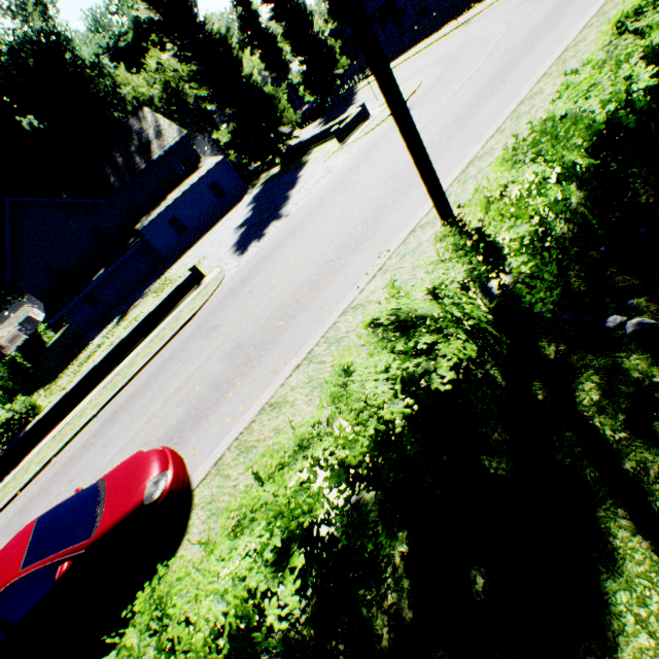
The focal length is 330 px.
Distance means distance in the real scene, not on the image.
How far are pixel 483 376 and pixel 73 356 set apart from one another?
3122cm

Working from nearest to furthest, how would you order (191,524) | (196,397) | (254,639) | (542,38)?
(254,639) < (191,524) < (196,397) < (542,38)

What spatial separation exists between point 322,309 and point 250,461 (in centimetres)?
388

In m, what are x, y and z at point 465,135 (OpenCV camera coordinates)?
(4.24, -6.03, 10.23)

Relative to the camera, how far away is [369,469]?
2811mm

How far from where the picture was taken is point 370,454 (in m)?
2.73

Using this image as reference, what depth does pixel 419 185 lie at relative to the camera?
9719mm

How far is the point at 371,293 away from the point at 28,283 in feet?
114

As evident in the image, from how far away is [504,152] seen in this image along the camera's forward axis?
4297 millimetres

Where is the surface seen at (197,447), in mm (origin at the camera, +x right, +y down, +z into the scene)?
(-2932, 2612, 7301)

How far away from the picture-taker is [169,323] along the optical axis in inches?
603

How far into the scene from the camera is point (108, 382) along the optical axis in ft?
48.0

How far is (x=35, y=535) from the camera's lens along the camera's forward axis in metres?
5.41

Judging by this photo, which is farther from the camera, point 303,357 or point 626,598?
point 303,357

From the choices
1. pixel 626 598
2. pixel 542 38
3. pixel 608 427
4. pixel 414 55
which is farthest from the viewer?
pixel 414 55

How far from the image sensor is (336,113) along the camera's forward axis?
1275 inches

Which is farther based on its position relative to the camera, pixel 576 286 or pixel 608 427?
pixel 576 286

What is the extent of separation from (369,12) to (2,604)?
4912cm

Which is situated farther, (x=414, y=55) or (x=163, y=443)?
(x=414, y=55)

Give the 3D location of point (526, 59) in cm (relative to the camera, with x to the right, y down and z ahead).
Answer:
(696, -954, 1162)

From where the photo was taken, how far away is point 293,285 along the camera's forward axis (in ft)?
33.3

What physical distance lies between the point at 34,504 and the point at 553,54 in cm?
2195

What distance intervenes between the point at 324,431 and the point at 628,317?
150 inches
